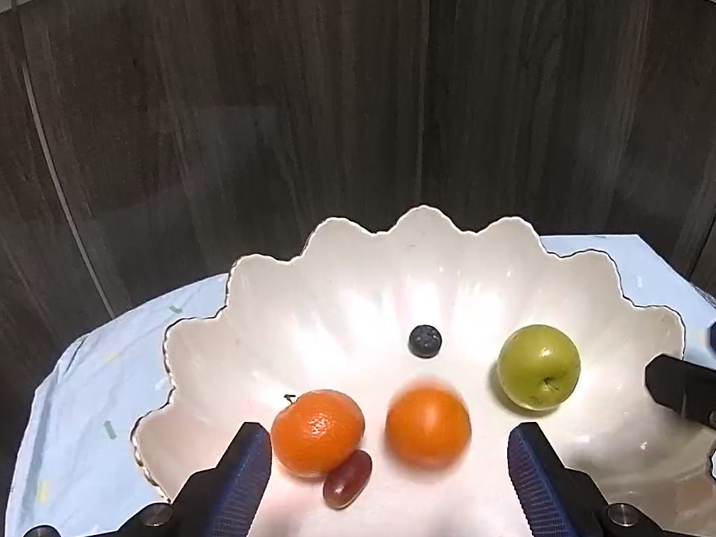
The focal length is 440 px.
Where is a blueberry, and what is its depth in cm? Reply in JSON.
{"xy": [423, 338], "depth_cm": 27.3}
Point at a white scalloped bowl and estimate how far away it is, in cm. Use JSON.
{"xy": [324, 319], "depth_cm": 27.0}
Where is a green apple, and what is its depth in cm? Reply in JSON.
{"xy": [538, 361], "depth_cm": 22.1}
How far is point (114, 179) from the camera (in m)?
0.294
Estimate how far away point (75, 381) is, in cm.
25.1
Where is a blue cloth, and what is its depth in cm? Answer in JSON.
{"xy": [76, 479], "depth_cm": 19.9}
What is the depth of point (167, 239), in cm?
36.4
